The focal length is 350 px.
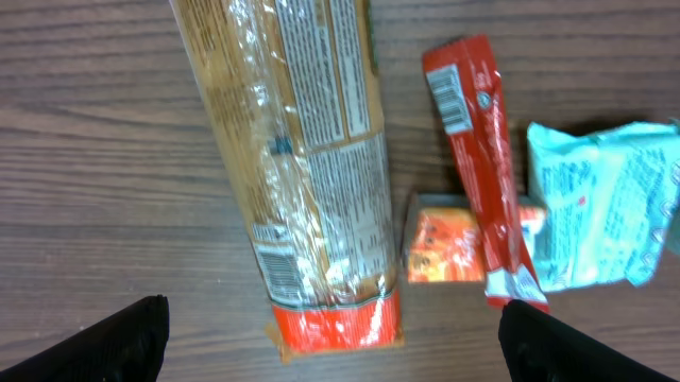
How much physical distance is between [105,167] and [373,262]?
160mm

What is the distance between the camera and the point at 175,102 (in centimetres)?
17.8

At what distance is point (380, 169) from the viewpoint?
17.5 cm

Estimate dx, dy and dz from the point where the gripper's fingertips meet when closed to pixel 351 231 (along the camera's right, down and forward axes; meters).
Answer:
(0.008, -0.013, 0.085)

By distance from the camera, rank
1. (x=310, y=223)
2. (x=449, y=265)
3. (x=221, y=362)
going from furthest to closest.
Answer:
1. (x=221, y=362)
2. (x=449, y=265)
3. (x=310, y=223)

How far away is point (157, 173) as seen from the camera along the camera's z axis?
0.196 metres

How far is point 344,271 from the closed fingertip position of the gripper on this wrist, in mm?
95

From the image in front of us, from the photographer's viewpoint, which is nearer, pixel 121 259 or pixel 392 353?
pixel 121 259

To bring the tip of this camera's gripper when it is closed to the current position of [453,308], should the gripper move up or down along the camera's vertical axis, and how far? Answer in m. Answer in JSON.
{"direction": "down", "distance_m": 0.054}

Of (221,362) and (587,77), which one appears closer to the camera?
(587,77)

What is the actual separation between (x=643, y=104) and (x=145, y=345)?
0.259m

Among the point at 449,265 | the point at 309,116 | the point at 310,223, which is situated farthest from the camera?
the point at 449,265

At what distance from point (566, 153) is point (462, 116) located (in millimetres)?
59

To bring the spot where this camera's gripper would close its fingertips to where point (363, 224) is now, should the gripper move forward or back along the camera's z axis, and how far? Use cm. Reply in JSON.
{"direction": "forward", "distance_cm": 8.5}

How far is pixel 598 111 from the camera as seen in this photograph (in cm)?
19.2

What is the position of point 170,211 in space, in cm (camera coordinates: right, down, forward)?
(-10.1, 1.3, 20.8)

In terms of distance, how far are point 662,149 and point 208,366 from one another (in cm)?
32.4

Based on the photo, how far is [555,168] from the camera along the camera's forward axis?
7.07 inches

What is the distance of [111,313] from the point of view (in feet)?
0.792

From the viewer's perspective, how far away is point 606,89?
0.187m

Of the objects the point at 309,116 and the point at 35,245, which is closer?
the point at 309,116

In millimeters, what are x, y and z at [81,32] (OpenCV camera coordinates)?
(-121, -75, 162)

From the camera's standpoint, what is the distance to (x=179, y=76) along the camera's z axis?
0.173m

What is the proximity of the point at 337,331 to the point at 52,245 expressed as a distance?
186 millimetres

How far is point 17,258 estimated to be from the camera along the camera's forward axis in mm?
217

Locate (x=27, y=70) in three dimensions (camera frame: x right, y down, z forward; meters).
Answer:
(-0.152, -0.059, 0.168)

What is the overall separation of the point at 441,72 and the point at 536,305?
14.1cm
